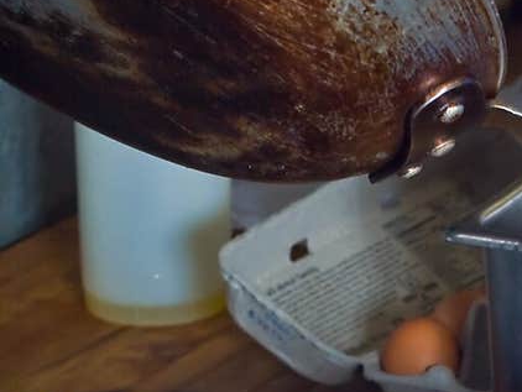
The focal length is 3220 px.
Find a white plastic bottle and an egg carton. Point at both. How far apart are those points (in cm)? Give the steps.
White plastic bottle: at (149, 234), depth ≈ 187.1 cm
Egg carton: at (361, 288), depth ≈ 189.2 cm
Offset in the image plane ≈ 12.7 cm
Depth offset = 189.2 - 187.1 = 2.1 cm
Total distance = sqrt(offset in the image plane^2 + depth offset^2) = sqrt(12.7^2 + 2.1^2) = 12.9 cm
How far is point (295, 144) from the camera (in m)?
1.269
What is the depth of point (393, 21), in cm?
123.8
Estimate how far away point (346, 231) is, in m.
1.924
